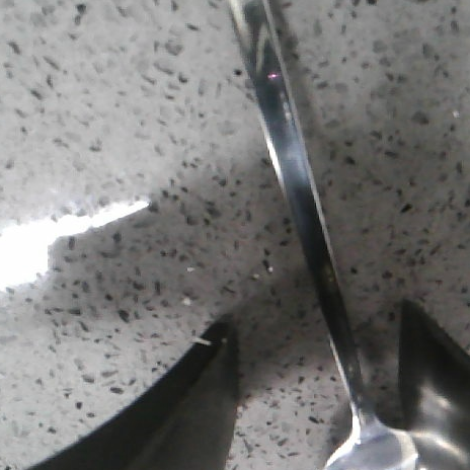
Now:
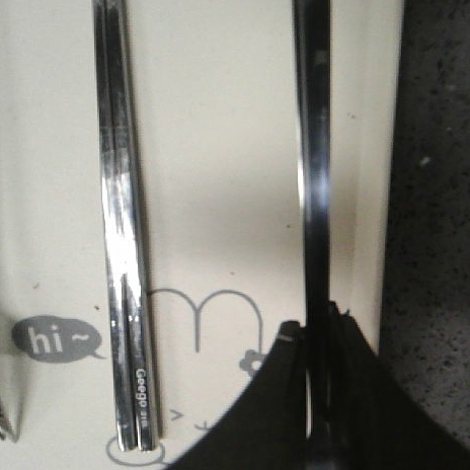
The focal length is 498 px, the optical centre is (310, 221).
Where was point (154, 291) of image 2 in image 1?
out of view
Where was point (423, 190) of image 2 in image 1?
out of view
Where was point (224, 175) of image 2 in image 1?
out of view
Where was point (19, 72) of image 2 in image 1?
out of view
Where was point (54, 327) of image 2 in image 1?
out of view
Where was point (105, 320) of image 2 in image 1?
out of view
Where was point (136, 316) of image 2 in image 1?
out of view
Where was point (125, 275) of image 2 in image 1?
out of view
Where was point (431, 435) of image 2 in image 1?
on the gripper
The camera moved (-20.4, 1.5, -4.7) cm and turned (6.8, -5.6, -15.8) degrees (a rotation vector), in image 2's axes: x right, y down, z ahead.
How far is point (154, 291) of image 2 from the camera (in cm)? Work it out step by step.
In image 1: out of view, so can't triangulate
Depth ≈ 17.5 cm
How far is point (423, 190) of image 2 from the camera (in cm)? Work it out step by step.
In image 1: out of view, so can't triangulate
Depth ≈ 16.6 cm
